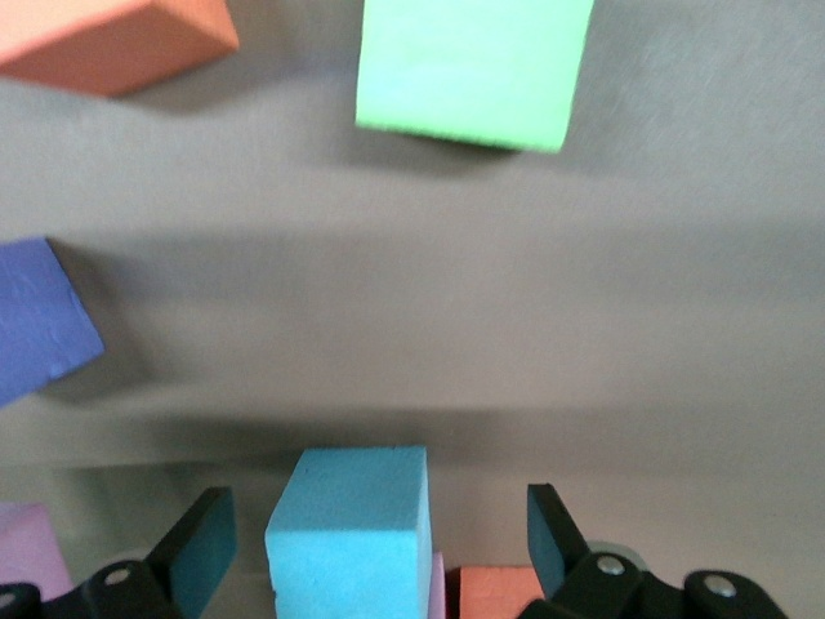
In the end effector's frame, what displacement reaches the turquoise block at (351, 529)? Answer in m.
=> 0.012 to the left, 0.020 down and 0.013 forward
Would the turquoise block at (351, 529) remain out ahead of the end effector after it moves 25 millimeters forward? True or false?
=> false
